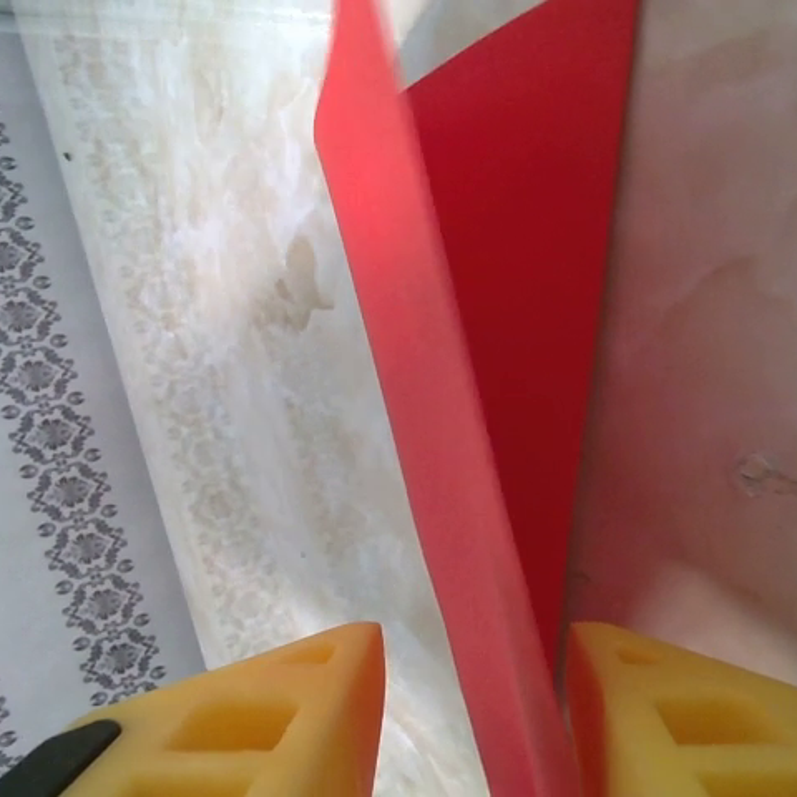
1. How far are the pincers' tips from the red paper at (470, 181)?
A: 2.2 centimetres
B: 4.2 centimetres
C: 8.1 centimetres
C
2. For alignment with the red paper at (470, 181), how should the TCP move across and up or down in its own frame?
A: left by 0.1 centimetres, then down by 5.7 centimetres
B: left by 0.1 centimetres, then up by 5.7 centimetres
B
